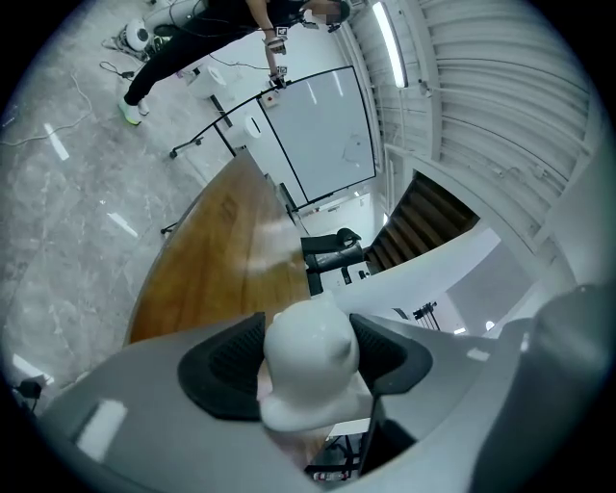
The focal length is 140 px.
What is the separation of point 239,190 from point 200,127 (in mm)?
2076

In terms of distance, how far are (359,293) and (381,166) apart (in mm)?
2845

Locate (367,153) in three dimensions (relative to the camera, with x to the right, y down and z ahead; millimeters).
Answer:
(638, -984, 1351)

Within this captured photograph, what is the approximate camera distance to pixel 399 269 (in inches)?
45.03

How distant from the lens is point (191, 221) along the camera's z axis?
197mm

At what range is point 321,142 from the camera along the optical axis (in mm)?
1215

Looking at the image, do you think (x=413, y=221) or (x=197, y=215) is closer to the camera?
(x=197, y=215)

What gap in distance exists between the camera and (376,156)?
2.67 meters

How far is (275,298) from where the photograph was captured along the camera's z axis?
0.37 metres

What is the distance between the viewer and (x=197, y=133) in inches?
49.91

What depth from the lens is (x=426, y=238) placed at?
6.339 ft

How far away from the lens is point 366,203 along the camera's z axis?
3.75m

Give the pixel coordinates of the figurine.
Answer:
(311, 358)

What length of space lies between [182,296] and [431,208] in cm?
278.1

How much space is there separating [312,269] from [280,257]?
1.86 meters

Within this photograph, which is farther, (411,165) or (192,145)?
(411,165)

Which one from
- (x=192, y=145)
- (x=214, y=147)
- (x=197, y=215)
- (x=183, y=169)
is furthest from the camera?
(x=214, y=147)

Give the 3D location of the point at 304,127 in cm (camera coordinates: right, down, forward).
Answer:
(-2.8, -105.4, 109.7)
